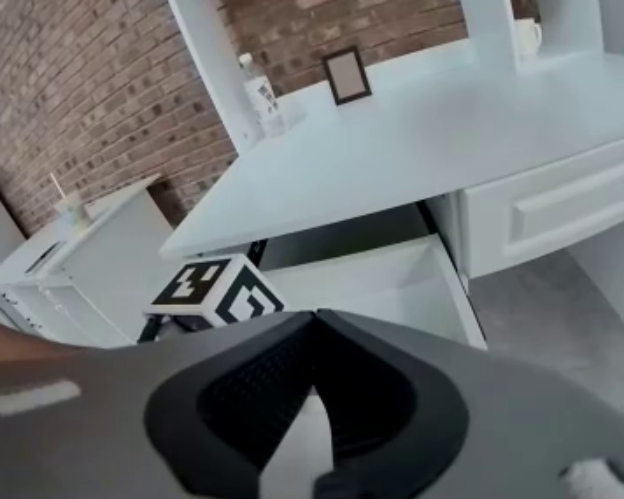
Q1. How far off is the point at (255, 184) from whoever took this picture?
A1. 0.415 meters

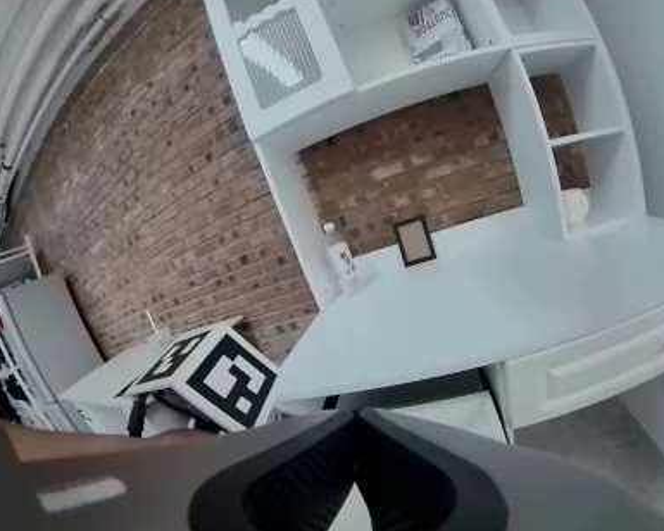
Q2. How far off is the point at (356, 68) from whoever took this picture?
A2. 0.720 meters

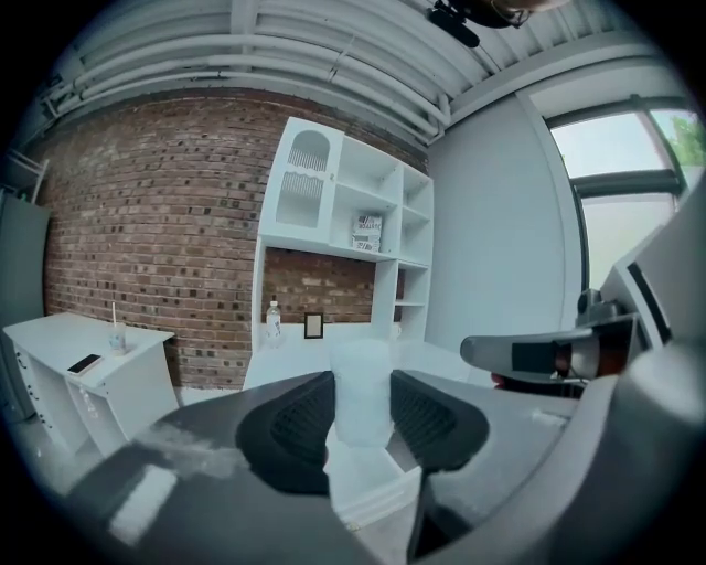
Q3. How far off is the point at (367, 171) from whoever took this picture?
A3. 0.984 meters

